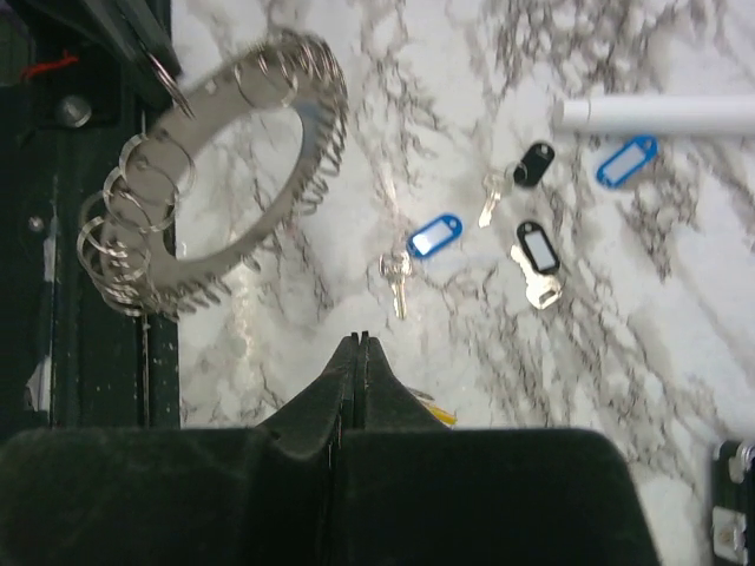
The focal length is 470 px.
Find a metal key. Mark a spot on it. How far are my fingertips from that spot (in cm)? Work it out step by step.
Where the fingertips would meet: at (361, 346), depth ≈ 14.9 cm
Metal key: at (394, 264), depth ≈ 36.1 cm
Forward = object depth − fingertip depth = 36.1 − 14.9 = 21.2 cm
Right of the fingertips ≈ 1.7 cm
Down from the fingertips ≈ -3.6 cm
Straight-line distance = √(forward² + right² + down²) = √(21.2² + 1.7² + (-3.6)²) = 21.6 cm
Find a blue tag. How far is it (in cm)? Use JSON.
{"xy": [641, 150], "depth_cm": 35.9}
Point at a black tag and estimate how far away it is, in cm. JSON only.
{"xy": [536, 162], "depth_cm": 38.1}
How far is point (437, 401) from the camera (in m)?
0.334
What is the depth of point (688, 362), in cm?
34.4
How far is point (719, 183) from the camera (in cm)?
38.2
